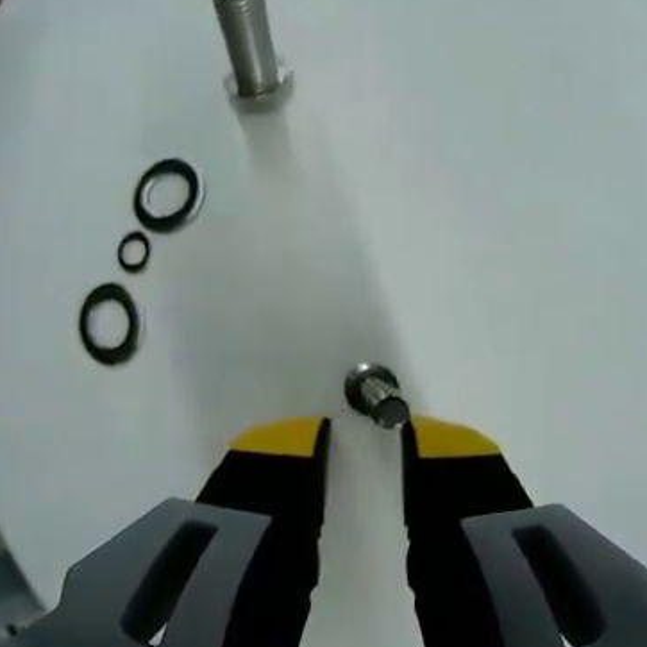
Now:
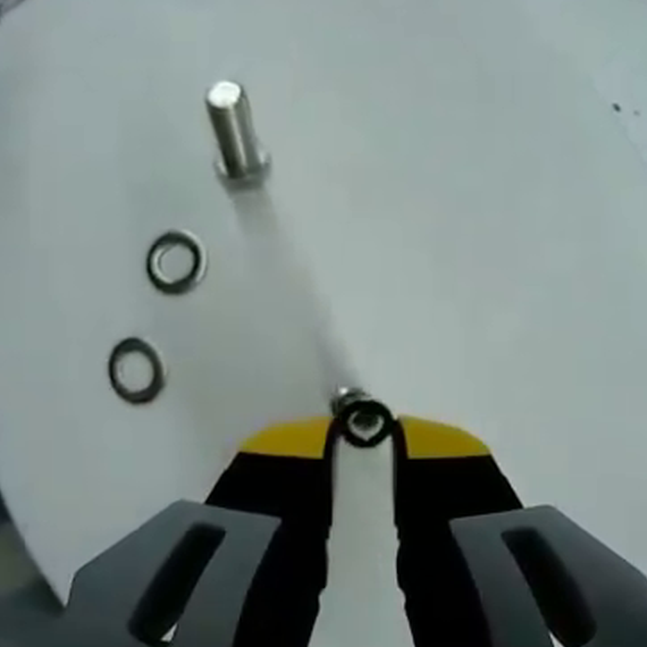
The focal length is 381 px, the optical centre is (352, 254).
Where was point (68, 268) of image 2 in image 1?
[53, 201]
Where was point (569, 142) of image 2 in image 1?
[633, 104]
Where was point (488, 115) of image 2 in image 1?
[548, 62]
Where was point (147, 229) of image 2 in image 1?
[142, 157]
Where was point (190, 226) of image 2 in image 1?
[191, 153]
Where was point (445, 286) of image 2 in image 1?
[497, 246]
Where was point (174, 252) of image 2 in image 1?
[167, 183]
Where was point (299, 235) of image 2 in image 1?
[320, 168]
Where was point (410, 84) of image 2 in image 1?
[460, 20]
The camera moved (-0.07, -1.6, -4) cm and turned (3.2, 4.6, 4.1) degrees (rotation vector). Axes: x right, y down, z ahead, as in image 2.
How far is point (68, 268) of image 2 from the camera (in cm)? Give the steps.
Match in image 1: (53, 201)
Lens distortion: too large to triangulate
Depth ~ 17.9 cm
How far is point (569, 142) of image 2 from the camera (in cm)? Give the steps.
Match in image 1: (633, 104)
Lens distortion: too large to triangulate
Depth ~ 25.0 cm
